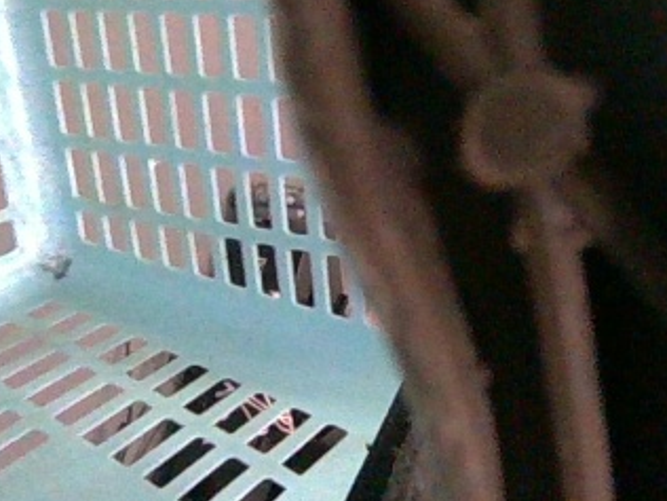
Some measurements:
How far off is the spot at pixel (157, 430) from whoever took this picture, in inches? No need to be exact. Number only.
11

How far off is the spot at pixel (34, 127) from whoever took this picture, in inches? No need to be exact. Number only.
13

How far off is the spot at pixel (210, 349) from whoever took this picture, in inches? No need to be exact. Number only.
12

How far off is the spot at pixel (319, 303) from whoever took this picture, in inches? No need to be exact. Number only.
12

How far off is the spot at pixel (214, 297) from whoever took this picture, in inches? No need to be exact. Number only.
12

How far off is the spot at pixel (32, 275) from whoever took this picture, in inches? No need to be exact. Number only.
14

